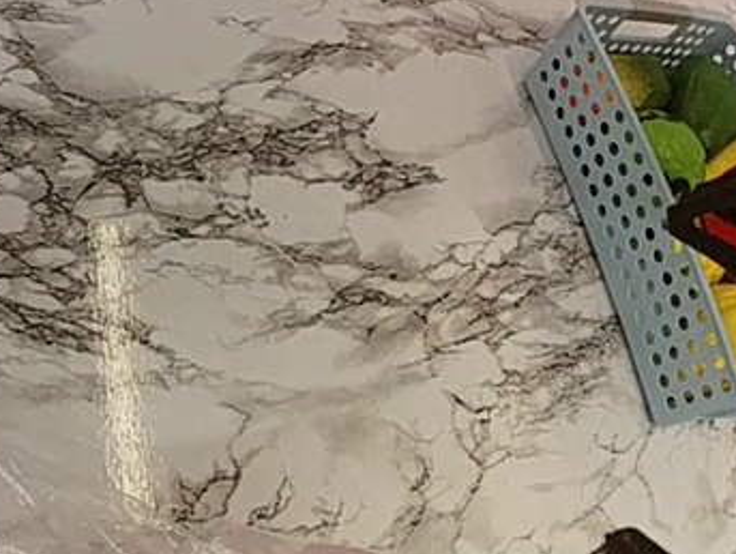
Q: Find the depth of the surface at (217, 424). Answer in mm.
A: 337 mm.
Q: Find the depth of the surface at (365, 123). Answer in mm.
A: 435 mm.
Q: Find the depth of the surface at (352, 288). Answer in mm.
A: 393 mm.
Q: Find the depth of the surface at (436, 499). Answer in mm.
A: 374 mm.
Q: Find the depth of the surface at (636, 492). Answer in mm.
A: 435 mm.
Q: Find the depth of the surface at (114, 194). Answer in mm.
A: 350 mm.
